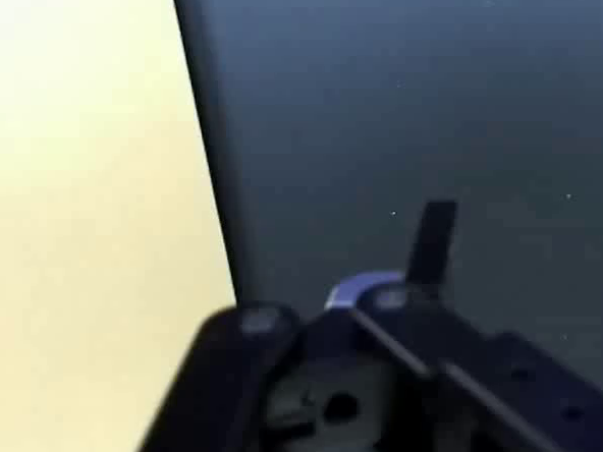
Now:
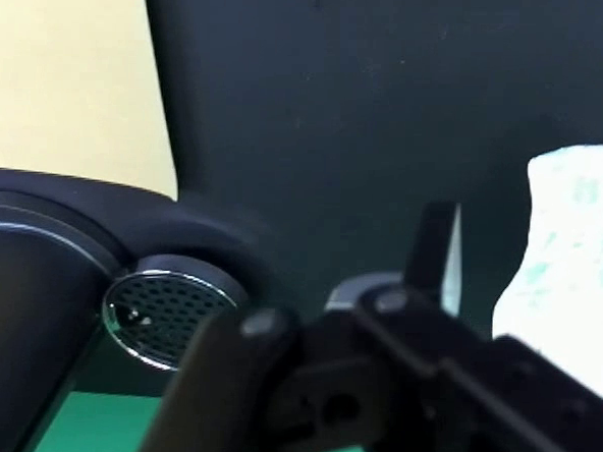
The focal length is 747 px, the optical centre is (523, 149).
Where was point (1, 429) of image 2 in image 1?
out of view
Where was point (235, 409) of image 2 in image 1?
on the gripper
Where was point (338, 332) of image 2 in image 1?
on the gripper
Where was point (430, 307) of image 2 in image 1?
on the gripper
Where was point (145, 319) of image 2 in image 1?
out of view
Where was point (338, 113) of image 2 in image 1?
out of view
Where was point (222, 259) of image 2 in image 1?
out of view
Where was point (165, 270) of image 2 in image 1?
out of view
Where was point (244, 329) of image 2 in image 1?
on the gripper
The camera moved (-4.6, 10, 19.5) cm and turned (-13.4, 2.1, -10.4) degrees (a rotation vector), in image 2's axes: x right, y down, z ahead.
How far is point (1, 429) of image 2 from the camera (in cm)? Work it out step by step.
In image 1: out of view, so can't triangulate
Depth ~ 38.2 cm
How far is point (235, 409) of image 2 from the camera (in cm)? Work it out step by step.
In image 1: it moves with the camera, so can't triangulate
Depth ~ 9.0 cm
